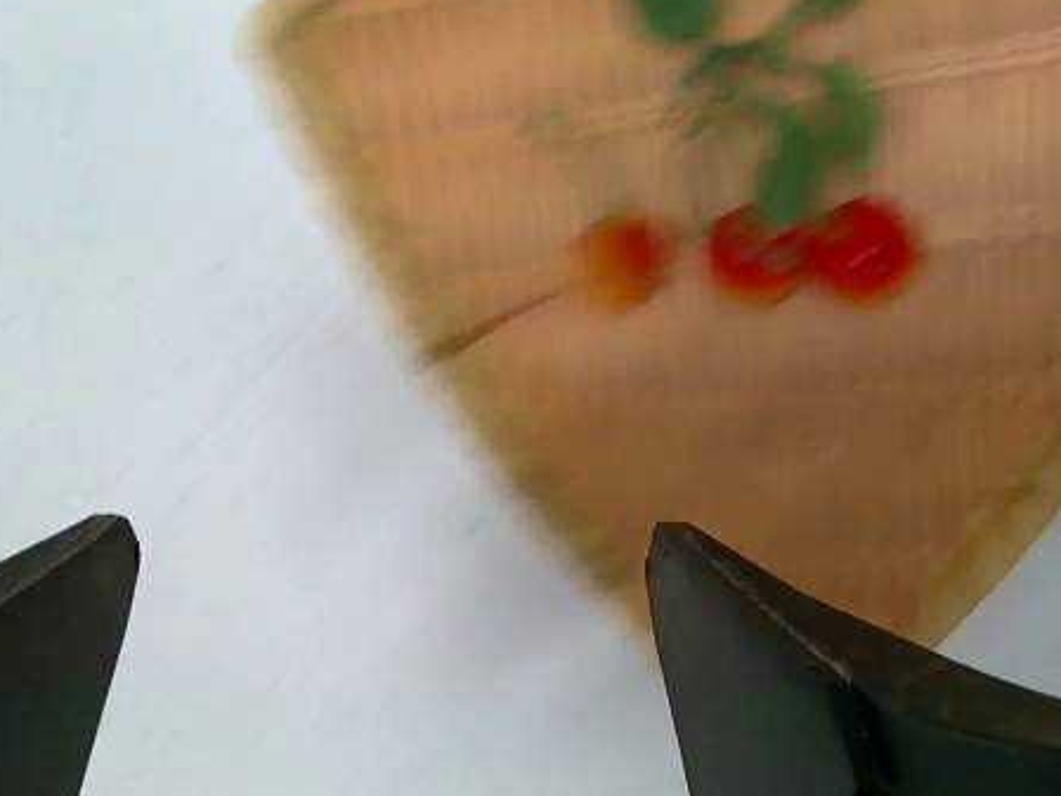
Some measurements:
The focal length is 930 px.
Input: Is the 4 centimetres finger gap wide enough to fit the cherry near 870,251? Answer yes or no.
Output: yes
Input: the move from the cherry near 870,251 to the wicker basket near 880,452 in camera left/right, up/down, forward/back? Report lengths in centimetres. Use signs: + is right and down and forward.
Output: 0.4, 4.8, 0.4
